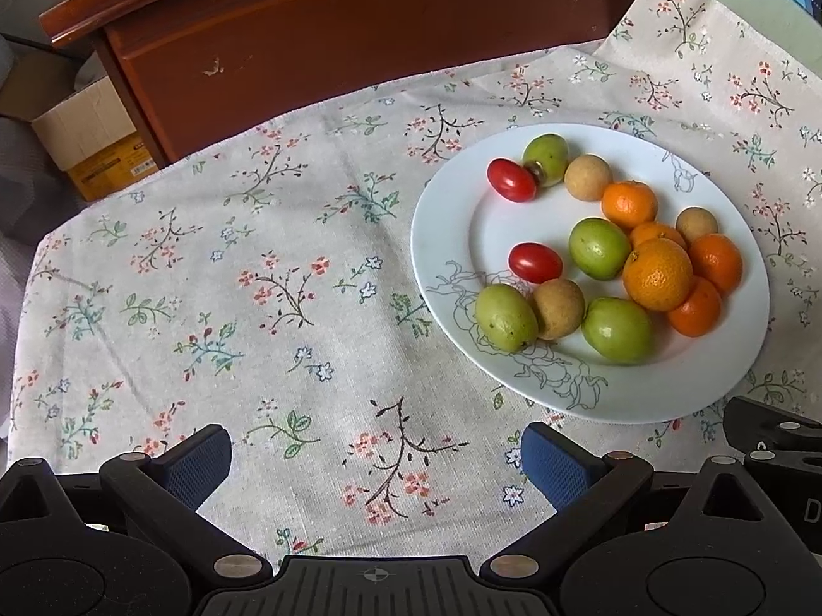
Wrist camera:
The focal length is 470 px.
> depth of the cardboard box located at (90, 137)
Looks like 39.4 centimetres.
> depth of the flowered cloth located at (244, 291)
Looks like 26.1 centimetres.
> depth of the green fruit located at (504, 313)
Looks like 19.1 centimetres.
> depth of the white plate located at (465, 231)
Looks like 24.9 centimetres.
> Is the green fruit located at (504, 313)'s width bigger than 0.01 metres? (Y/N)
Y.
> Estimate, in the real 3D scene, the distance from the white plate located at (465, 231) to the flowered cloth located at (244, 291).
About 12.8 centimetres, straight-line.
